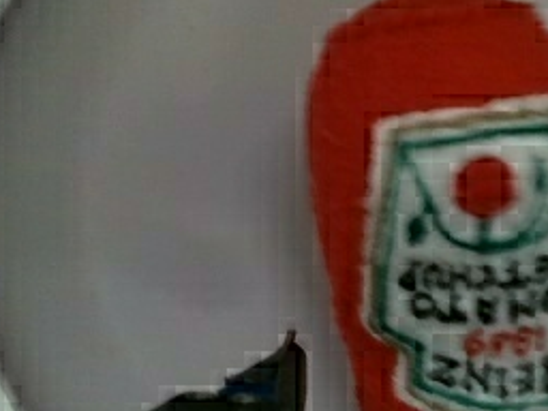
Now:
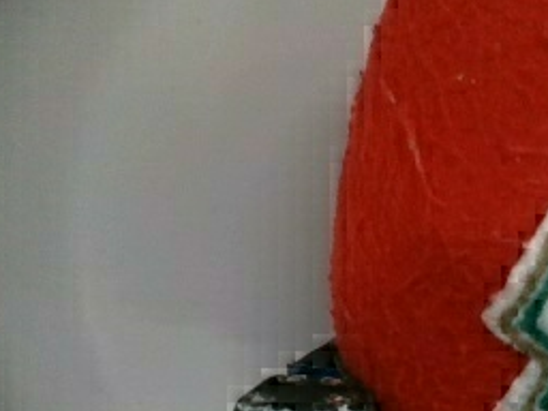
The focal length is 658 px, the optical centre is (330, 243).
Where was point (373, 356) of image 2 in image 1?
moved
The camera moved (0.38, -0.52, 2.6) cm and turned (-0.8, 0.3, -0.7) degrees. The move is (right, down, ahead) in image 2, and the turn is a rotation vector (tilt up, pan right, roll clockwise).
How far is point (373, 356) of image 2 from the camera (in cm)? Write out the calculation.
In image 1: it moved, so can't triangulate
Depth by eye: about 13.0 cm
